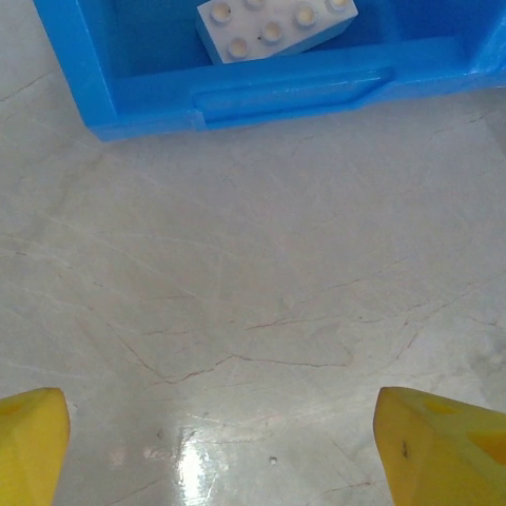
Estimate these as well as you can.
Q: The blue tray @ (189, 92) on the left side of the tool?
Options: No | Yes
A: Yes
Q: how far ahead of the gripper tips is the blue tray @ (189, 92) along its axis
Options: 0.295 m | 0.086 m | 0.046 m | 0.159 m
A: 0.086 m
